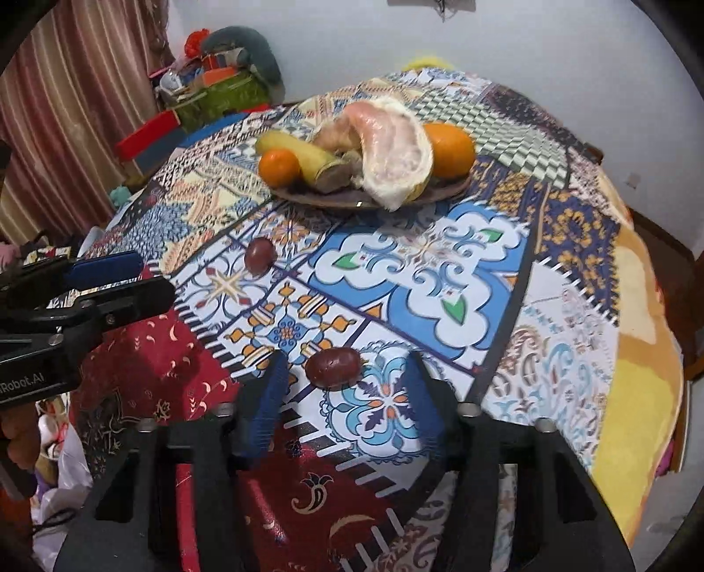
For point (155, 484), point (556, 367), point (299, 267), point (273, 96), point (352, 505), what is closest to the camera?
point (155, 484)

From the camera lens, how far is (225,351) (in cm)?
14.3

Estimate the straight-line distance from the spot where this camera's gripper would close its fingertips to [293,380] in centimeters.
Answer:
2.7

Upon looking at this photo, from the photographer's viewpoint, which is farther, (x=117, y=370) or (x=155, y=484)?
(x=117, y=370)

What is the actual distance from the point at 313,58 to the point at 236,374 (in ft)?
5.451

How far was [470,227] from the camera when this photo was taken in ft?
0.595

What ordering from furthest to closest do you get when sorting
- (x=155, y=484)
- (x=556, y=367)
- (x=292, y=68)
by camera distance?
1. (x=292, y=68)
2. (x=556, y=367)
3. (x=155, y=484)

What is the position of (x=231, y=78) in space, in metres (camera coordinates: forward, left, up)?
(1.093, 0.637, 1.206)

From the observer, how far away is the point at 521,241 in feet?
0.548

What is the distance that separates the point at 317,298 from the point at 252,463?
111mm

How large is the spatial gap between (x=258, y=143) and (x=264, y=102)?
1610mm

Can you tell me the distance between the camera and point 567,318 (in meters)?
0.128

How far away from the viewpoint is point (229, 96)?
44.70 inches

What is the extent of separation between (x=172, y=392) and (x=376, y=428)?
0.113 meters

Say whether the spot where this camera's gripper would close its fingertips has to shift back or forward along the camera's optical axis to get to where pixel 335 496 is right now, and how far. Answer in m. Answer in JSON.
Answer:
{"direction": "back", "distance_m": 0.041}

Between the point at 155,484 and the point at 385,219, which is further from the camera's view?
the point at 385,219

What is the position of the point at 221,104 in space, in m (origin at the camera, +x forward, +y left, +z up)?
(1.126, 0.673, 1.030)

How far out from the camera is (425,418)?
0.082 meters

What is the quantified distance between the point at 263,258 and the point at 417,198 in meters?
0.116

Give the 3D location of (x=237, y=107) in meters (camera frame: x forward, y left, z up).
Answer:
(1.214, 0.608, 1.055)

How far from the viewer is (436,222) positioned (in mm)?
189

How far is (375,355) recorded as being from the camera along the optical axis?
5.29 inches

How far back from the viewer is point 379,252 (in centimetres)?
17.9

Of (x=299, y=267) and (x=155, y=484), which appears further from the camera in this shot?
(x=299, y=267)

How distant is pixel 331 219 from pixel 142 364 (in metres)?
0.176

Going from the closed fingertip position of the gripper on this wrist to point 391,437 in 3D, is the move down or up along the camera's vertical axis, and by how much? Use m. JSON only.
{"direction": "down", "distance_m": 0.027}

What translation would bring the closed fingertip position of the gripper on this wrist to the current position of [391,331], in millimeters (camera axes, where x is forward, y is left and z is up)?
(12, -24, 16)
